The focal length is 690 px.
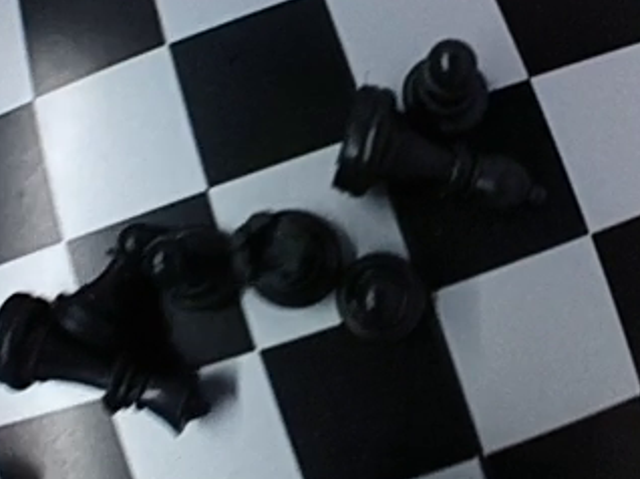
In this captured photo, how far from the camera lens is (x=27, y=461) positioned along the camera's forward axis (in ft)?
0.419

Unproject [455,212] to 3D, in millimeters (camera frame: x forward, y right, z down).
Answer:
(123, 25, -5)

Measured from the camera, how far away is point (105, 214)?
0.428ft

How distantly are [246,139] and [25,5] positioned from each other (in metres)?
0.062

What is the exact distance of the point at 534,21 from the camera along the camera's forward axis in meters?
0.125

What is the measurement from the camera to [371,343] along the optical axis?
122 mm

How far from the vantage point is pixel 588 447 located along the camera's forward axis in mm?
116

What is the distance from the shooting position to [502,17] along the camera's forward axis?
12.5 cm

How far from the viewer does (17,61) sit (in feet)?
0.448

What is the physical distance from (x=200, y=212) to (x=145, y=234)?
11 millimetres

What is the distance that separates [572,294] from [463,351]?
0.022m

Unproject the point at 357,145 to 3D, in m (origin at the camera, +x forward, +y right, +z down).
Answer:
(0.108, 0.006, -0.015)

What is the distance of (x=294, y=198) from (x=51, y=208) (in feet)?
0.164

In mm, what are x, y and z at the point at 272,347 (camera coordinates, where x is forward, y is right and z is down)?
(124, -9, 20)

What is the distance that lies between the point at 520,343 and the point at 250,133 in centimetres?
6.3

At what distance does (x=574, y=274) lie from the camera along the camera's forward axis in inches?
4.70

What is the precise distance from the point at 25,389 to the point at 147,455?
0.026 metres

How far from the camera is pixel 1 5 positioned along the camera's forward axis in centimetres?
13.9
